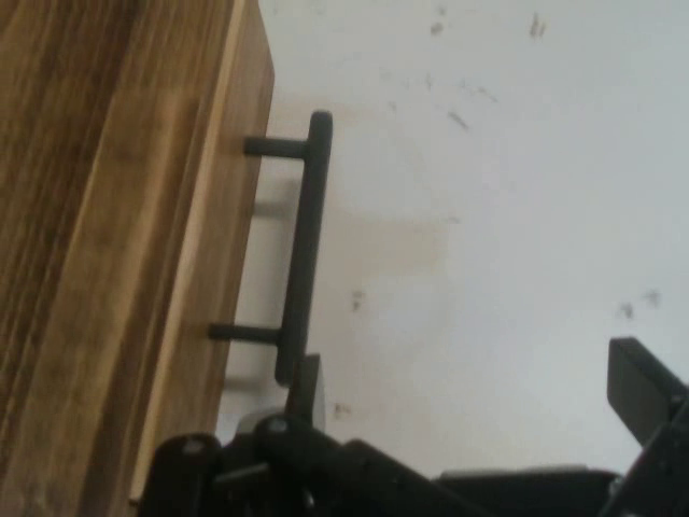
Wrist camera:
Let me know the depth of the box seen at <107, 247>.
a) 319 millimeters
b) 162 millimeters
a
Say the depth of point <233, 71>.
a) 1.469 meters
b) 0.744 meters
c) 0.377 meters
c
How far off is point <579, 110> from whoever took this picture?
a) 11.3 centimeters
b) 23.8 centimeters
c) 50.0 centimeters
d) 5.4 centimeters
c
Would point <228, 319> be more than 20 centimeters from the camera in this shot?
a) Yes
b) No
a
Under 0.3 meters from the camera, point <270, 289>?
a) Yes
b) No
b
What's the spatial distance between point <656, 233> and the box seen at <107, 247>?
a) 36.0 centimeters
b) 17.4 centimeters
a
